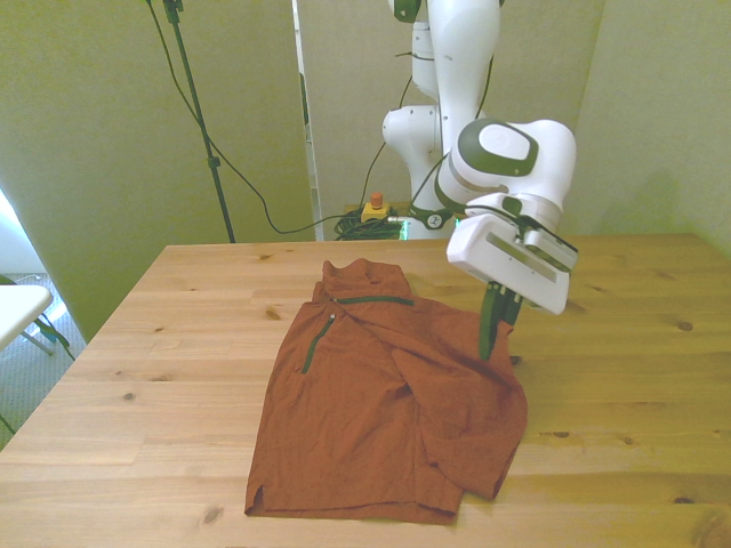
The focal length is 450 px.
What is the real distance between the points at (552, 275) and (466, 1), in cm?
40.8
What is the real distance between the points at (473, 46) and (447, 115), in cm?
10.7
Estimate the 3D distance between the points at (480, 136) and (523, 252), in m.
0.165
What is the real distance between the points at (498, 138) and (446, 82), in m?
0.188
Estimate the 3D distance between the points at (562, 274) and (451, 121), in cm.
30.2
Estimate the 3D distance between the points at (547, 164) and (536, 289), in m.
0.166
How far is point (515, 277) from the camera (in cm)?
58.5
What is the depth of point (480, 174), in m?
0.601
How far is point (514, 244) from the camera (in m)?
0.591
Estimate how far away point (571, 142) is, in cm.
61.4
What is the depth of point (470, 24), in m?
0.649
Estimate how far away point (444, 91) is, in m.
0.727
